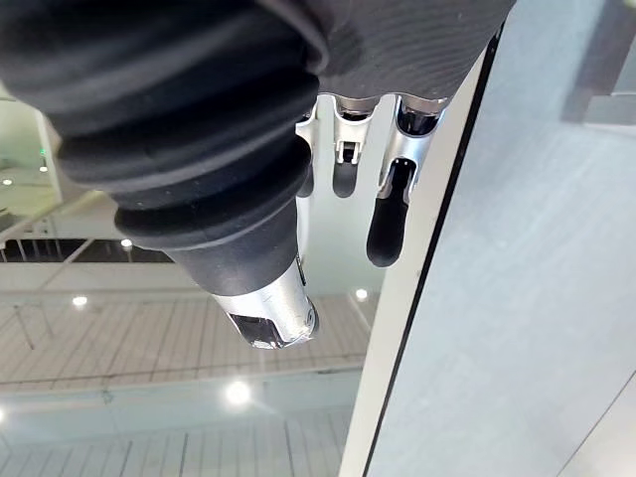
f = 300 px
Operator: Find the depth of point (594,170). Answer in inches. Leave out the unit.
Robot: 14.3
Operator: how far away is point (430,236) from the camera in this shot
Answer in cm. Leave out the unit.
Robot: 37.8
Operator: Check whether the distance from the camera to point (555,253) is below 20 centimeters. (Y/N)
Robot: N
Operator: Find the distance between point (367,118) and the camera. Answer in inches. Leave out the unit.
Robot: 5.7
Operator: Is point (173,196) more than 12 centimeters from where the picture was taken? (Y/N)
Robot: N
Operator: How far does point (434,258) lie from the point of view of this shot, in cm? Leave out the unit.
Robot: 38.7
